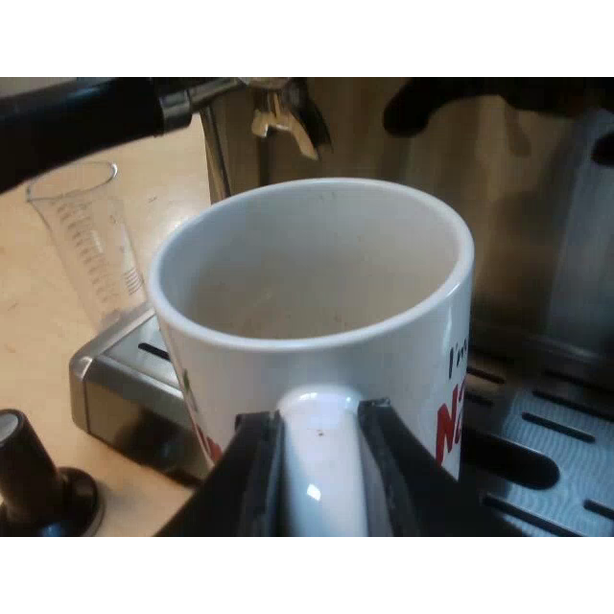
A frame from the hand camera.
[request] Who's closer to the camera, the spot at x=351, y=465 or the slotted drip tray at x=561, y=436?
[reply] the spot at x=351, y=465
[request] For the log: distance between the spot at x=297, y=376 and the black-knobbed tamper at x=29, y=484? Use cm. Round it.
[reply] 20 centimeters
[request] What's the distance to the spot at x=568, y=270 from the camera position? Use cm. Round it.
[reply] 26 centimeters
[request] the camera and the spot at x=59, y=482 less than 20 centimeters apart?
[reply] no
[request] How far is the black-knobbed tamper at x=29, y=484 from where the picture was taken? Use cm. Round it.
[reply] 26 centimeters
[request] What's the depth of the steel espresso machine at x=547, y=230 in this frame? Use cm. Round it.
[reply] 26 centimeters
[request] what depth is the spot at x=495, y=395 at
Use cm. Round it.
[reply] 27 centimeters
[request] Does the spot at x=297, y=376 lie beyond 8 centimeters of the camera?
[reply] yes
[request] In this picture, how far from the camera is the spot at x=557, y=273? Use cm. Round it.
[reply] 26 centimeters
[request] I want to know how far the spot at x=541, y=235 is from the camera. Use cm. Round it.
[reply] 26 centimeters
